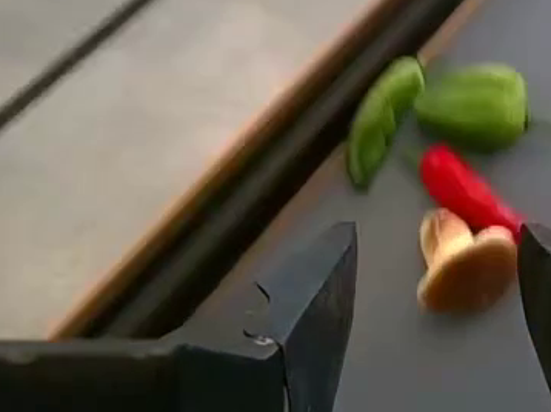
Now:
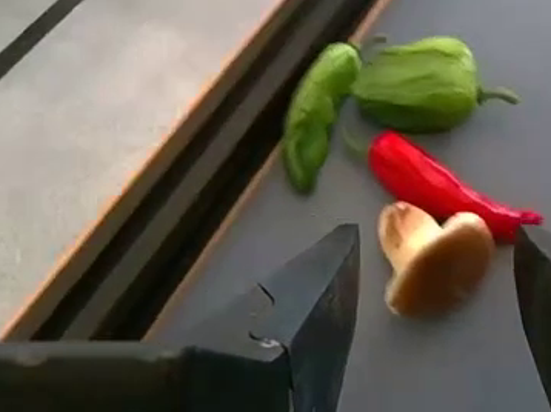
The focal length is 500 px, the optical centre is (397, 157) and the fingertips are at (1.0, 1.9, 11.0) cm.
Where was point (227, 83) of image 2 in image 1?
[304, 84]
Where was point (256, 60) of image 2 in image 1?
[332, 64]
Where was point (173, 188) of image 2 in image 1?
[246, 176]
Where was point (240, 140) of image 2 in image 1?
[311, 138]
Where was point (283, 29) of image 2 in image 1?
[361, 40]
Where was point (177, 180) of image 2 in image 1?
[252, 169]
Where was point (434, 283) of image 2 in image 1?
[462, 287]
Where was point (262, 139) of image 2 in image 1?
[329, 138]
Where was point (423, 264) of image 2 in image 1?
[453, 268]
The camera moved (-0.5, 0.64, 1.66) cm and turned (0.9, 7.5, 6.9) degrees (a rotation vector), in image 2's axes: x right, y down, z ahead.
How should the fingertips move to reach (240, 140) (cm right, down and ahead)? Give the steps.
Match in image 1: (311, 138)
Lens distortion: small
Without the rotation = (311, 138) rotated by (-0.9, -7.5, -6.9) degrees = (241, 160)
Shift in y = 160 − 140 = 20 px
Pixels from centre = 160 − 157 = 3 px
Depth = (focal length × move down − pixels from centre × move ahead) ÷ shift = (500 × 0.64 − 3 × 1.66) ÷ 20 = (320 − 4.98) ÷ 20 = 315.02 ÷ 20 = 15.8 cm
Right of the camera = (x − centre x) × depth ÷ focal length = (240 − 397) × 15.8 ÷ 500 = -5.0 cm
Down from the camera = (y − centre y) × depth ÷ focal length = (140 − 157) × 15.8 ÷ 500 = -0.5 cm
From the fingertips = (right, down, depth) − fingertips = (-5.0, -0.5, 15.8) − (1.0, 1.9, 11.0) = (-6.0, -2.4, 4.8) cm
Is that point where the fingertips would close? no
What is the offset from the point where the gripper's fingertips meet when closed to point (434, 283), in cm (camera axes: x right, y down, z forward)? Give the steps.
Match in image 1: (462, 287)
Lens distortion: small
Without the rotation = (462, 287) rotated by (-0.9, -7.5, -6.9) degrees = (412, 289)
Shift in x = 412 − 434 = -22 px
Pixels from centre = 412 − 397 = 15 px
Depth = (focal length × move right − pixels from centre × move ahead) ÷ shift = (500 × (-0.5) − 15 × 1.66) ÷ (-22) = (-250 − 24.9) ÷ (-22) = -274.9 ÷ (-22) = 12.5 cm
Right of the camera = (x − centre x) × depth ÷ focal length = (434 − 397) × 12.5 ÷ 500 = 0.9 cm
Down from the camera = (y − centre y) × depth ÷ focal length = (283 − 157) × 12.5 ÷ 500 = 3.1 cm
From the fingertips = (right, down, depth) − fingertips = (0.9, 3.1, 12.5) − (1.0, 1.9, 11.0) = (-0.1, 1.2, 1.5) cm
Is that point where the fingertips would close? maybe
